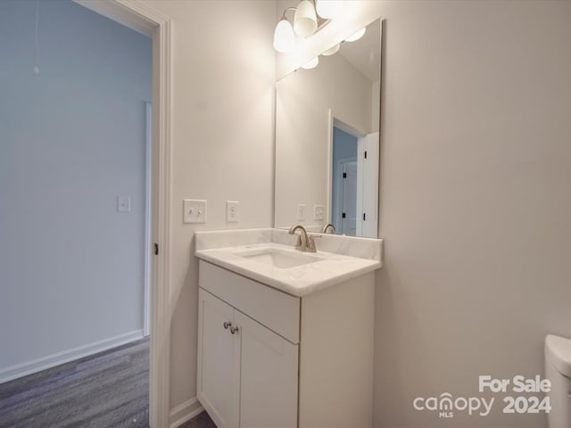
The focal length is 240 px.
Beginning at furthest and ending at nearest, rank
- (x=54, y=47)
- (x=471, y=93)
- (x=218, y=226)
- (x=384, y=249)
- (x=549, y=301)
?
1. (x=54, y=47)
2. (x=218, y=226)
3. (x=384, y=249)
4. (x=471, y=93)
5. (x=549, y=301)

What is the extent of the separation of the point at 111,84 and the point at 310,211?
181cm

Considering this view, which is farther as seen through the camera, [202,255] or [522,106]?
[202,255]

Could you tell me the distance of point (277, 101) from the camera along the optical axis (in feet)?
5.07

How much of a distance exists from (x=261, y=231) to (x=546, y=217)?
121 centimetres

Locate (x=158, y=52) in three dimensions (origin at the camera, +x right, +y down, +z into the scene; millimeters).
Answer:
(-584, -744, 1103)

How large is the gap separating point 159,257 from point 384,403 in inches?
46.9

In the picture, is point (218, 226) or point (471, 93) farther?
point (218, 226)

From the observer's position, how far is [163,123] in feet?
3.62

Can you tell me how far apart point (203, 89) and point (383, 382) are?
1619 mm

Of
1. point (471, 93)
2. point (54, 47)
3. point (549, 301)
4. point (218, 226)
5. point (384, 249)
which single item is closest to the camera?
point (549, 301)

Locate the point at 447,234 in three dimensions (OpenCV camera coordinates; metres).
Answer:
(0.59, 0.07, 0.88)

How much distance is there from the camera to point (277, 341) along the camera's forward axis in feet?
2.50

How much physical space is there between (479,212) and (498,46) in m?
0.53

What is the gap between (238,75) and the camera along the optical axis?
4.50 ft

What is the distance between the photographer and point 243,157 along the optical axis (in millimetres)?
1405

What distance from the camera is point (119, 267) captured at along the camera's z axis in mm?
1897

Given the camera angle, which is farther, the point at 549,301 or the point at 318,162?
the point at 318,162

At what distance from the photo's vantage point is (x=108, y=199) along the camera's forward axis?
5.98 ft

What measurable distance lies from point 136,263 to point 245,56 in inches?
69.6

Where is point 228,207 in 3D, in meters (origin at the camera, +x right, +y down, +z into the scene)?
(-0.32, -0.04, 1.34)

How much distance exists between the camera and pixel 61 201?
5.32 feet

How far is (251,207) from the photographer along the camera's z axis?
145 centimetres
